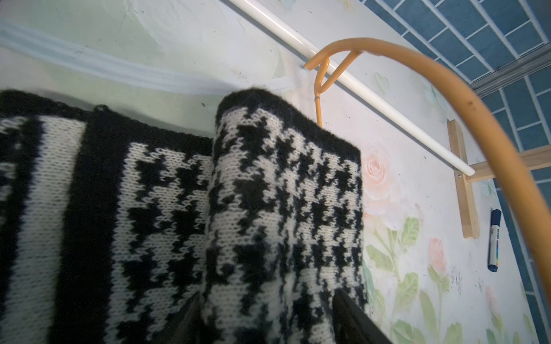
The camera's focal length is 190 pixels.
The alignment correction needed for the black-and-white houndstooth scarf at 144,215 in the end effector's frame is 6.8 centimeters left and 2.7 centimeters up.
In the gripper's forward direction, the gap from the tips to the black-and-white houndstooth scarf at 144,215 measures 2.4 centimeters.
